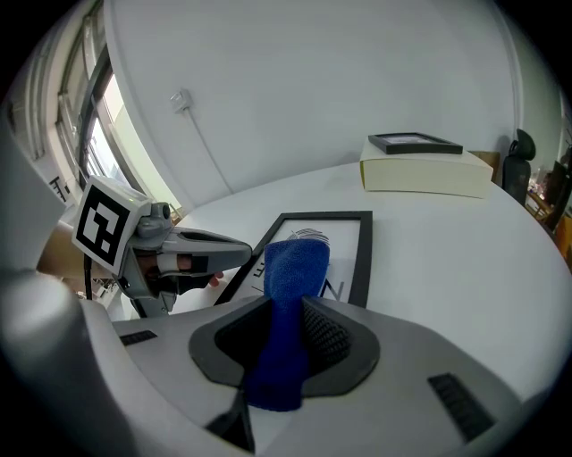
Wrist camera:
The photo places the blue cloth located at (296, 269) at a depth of 0.11 meters.
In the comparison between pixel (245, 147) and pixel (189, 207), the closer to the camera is pixel (245, 147).
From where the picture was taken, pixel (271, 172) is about 0.55 meters away.
